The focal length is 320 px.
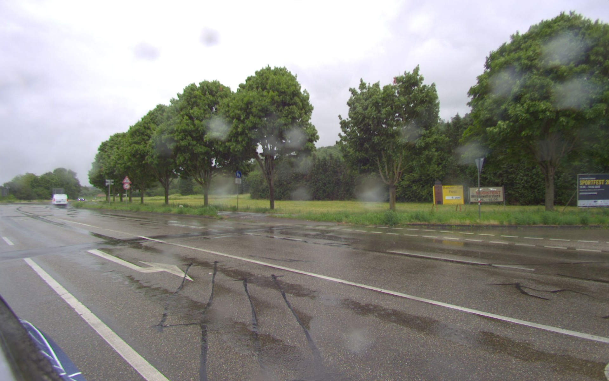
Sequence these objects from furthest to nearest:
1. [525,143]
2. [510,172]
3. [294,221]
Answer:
[510,172], [525,143], [294,221]

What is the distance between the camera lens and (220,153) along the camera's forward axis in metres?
28.5

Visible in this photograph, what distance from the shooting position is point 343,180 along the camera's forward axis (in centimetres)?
5587

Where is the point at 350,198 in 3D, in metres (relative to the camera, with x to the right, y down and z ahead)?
(8.78, 1.47, 54.22)

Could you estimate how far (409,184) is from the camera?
43.7 meters

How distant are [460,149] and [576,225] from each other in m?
32.9

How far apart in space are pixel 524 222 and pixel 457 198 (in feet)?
27.6

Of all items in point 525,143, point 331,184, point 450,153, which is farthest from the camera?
point 331,184

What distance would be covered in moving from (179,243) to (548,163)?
21781mm

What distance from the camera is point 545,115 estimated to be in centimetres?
1628

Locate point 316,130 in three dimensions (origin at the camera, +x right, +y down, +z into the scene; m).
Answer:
(1.26, -4.36, 24.00)

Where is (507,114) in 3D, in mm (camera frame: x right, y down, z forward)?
(12312, -4319, 18743)

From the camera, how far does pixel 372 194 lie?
1982 inches

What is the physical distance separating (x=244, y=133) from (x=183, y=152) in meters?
8.98

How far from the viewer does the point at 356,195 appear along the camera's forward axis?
175ft

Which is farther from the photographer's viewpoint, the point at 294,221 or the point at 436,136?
the point at 436,136

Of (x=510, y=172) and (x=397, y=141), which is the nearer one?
(x=397, y=141)

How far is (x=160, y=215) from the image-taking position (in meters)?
24.6

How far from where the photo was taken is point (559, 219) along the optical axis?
45.4ft

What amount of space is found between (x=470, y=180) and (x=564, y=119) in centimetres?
2584

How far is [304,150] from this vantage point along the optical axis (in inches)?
911

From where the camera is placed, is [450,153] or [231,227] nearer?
[231,227]

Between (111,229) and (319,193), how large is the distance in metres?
46.7
